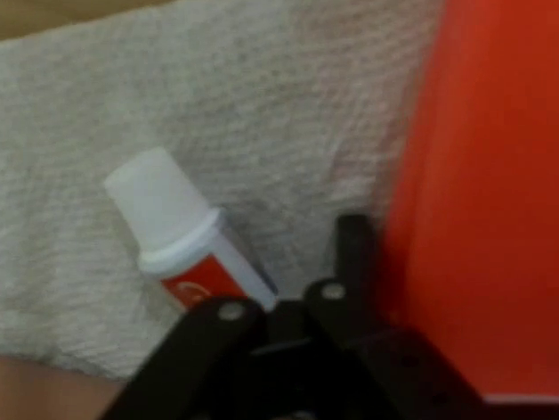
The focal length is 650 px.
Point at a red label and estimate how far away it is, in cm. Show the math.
Position in the image: (203, 281)
Edge pixels: (180, 301), (229, 275)
Size in the image = √((229 − 180)² + (301 − 275)²) = 55 px
Real size ≈ 1.4 cm
Distance from the camera = focal length × real size / size in the image = 650 × 1.4 / 55 = 16.5 cm
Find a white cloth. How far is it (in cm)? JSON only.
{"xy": [219, 92], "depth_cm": 15.4}
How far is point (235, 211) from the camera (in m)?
0.167
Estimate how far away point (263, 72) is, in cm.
15.2
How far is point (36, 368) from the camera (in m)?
0.185
